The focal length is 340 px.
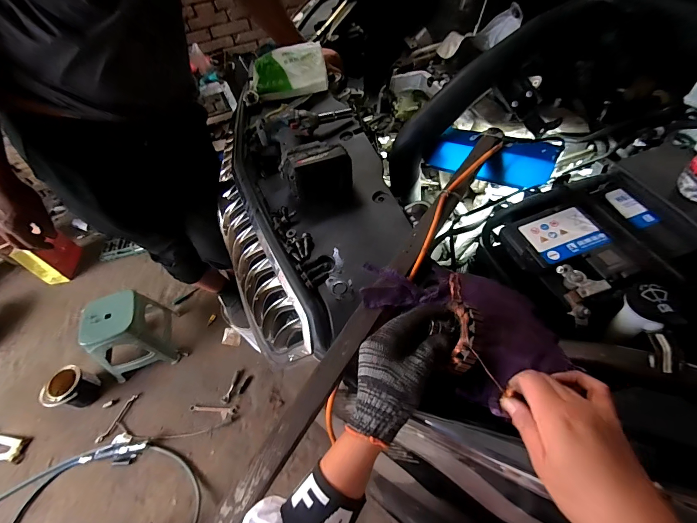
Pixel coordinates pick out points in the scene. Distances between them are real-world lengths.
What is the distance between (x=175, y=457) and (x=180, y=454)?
21 mm

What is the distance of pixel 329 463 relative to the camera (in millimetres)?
338

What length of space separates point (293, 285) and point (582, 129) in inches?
27.50

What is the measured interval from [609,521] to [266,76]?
0.958 m

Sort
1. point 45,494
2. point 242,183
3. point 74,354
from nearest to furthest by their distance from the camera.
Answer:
point 242,183 → point 45,494 → point 74,354

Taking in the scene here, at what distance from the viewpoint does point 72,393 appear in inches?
60.31

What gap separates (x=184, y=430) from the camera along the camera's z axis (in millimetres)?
1478

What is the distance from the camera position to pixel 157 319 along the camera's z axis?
173.5 centimetres

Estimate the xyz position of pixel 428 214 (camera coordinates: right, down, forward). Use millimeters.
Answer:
(127, -75, 543)

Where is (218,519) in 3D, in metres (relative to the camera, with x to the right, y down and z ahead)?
(-0.138, 0.274, 0.363)

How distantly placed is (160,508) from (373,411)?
1.464 metres

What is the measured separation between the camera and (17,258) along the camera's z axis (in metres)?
1.960

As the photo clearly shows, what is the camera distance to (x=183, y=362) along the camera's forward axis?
169.7 centimetres

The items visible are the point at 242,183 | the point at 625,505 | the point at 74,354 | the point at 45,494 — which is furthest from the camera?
the point at 74,354

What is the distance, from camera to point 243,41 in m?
2.159

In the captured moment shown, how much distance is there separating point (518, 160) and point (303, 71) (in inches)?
21.09

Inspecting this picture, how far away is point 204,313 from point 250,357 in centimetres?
39.6

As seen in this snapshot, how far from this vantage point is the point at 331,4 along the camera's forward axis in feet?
3.666

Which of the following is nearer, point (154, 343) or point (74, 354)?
point (154, 343)

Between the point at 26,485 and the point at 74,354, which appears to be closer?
the point at 26,485

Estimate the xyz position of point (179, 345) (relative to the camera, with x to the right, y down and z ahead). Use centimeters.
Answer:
(-85.8, 42.5, 173.5)

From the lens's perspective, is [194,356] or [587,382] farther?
[194,356]

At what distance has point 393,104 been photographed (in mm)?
1089
